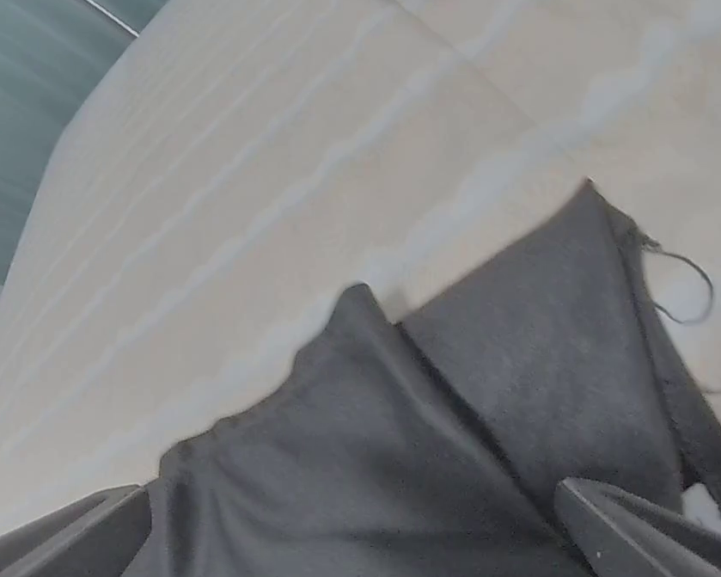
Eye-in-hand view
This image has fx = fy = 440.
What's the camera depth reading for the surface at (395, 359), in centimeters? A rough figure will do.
14cm
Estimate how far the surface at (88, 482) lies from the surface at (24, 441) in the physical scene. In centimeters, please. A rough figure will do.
20cm
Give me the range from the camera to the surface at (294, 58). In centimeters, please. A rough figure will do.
30cm
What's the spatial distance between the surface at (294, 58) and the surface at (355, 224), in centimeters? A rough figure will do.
18cm
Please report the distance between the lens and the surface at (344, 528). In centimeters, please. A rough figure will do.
13cm
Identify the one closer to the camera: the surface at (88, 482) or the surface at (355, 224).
The surface at (355, 224)
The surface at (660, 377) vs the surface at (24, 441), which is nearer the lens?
The surface at (660, 377)
